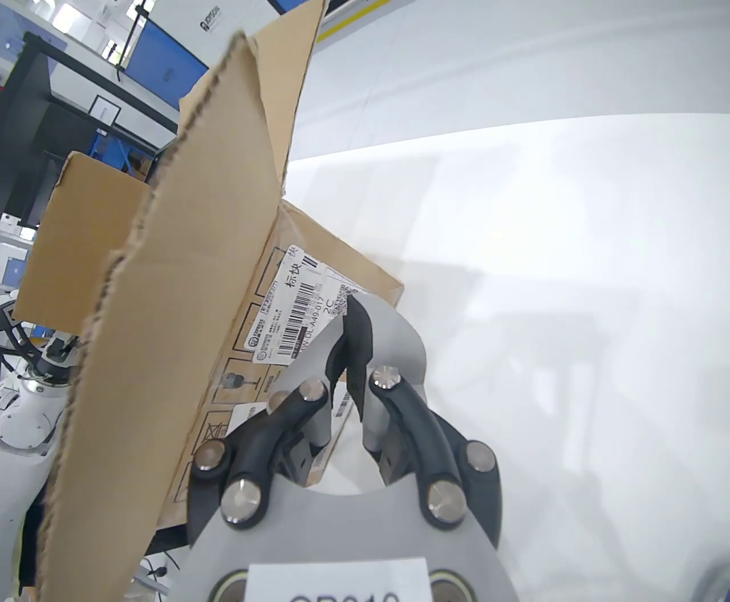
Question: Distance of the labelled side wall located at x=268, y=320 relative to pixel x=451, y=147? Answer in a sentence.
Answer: The vector from pixel x=451, y=147 to the labelled side wall located at x=268, y=320 has a length of 10.2 inches.

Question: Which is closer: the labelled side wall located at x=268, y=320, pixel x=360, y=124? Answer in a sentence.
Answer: Depth-wise, of the labelled side wall located at x=268, y=320 and pixel x=360, y=124, the nearer is the labelled side wall located at x=268, y=320.

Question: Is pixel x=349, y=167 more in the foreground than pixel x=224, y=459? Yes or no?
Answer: No.

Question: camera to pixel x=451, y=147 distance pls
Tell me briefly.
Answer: The depth of pixel x=451, y=147 is 11.3 inches.

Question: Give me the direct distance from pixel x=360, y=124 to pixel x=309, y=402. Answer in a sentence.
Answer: Pixel x=309, y=402 lies at a distance from pixel x=360, y=124 of about 69.1 inches.

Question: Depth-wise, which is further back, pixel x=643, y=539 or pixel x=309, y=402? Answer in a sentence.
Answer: Ranking pixel x=643, y=539 and pixel x=309, y=402 by depth, the farther comes out as pixel x=643, y=539.

